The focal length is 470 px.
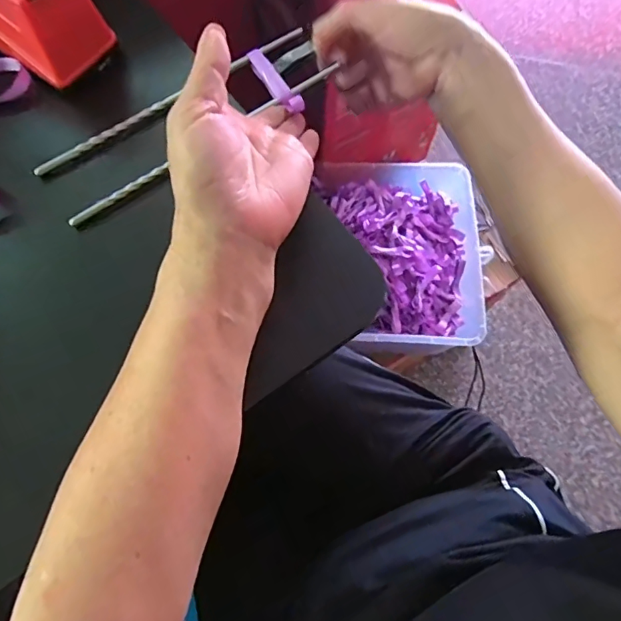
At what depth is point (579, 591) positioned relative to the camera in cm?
21.7

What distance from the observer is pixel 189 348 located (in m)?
0.23

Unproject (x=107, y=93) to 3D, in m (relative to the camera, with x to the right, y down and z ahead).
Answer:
(-0.203, -0.216, 0.474)

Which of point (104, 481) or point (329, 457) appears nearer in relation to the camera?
point (104, 481)

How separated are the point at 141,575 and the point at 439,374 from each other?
91.4 cm

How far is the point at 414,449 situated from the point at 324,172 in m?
0.47

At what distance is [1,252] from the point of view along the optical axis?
0.32m

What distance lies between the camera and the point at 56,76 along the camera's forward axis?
341mm

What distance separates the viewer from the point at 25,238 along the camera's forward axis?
33.3 cm

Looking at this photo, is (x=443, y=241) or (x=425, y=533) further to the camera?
(x=443, y=241)

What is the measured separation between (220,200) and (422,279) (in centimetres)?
50.2

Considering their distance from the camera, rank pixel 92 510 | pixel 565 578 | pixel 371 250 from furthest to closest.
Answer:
pixel 371 250 → pixel 565 578 → pixel 92 510

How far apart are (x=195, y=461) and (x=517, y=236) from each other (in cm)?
27.4

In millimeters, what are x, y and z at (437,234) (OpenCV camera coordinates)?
(200, -120, 748)

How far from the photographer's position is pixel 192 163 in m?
0.23

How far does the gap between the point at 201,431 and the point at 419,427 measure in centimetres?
29.0

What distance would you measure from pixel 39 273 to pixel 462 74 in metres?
0.34

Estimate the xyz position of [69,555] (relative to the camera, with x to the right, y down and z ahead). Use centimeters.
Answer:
(-10.2, 10.4, 20.2)

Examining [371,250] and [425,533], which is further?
[371,250]

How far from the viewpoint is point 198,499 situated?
0.747 feet

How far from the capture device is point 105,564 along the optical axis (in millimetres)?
202

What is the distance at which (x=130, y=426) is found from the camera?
0.22 meters

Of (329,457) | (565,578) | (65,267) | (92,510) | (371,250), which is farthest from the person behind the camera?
(371,250)
